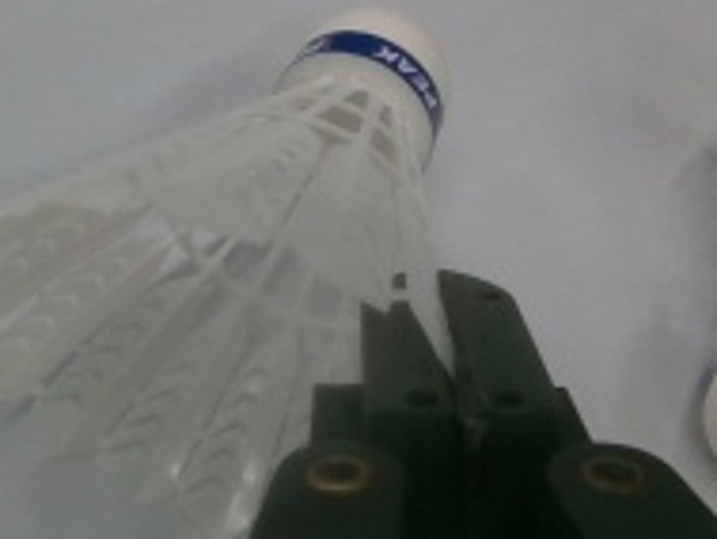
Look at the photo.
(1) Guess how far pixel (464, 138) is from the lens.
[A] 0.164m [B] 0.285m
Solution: [A]
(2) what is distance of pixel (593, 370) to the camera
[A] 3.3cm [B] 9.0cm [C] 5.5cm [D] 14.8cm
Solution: [D]
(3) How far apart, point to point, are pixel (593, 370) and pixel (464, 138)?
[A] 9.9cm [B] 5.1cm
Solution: [B]
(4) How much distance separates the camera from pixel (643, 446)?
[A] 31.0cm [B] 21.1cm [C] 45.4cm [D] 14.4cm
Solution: [D]
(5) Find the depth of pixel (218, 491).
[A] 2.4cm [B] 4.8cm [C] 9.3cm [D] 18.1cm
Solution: [C]
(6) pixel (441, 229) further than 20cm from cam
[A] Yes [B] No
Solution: [B]
